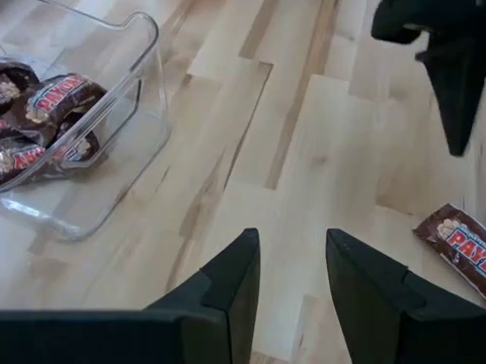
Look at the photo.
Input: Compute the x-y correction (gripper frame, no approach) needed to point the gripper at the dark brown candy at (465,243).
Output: Move the gripper 5.7 in to the right and 2.9 in down.
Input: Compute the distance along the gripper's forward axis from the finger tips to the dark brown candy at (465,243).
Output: It's 5.0 in.
